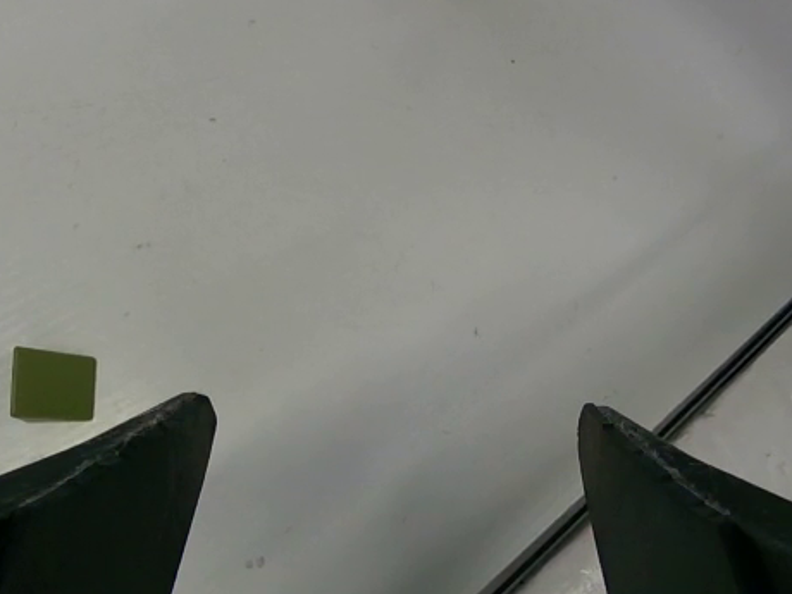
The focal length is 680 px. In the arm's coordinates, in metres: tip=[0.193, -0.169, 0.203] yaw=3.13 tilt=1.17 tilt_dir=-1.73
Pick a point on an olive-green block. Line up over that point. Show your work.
Olive-green block: pixel (52, 384)
Where the gripper would land: (273, 470)
Gap right in the picture ≈ -0.098 m
Gap up in the picture ≈ 0.031 m
Picture right, in the arm's axes = (cos(yaw), sin(yaw)) = (cos(3.13), sin(3.13)) = (-1.000, 0.012)
Picture up, in the arm's axes = (-sin(yaw), cos(yaw)) = (-0.012, -1.000)
Move = gap right × picture right + gap up × picture up = -0.098 × (-1.000, 0.012) + 0.031 × (-0.012, -1.000) = (0.098, -0.032) m
Goal = tip + move = (0.193, -0.169) + (0.098, -0.032) = (0.291, -0.201) m
Length of the move = √(0.098² + (-0.032)²) = 0.103 m
Lined up to begin with (within 0.02 m)? 0.103 ≥ 0.02, so no
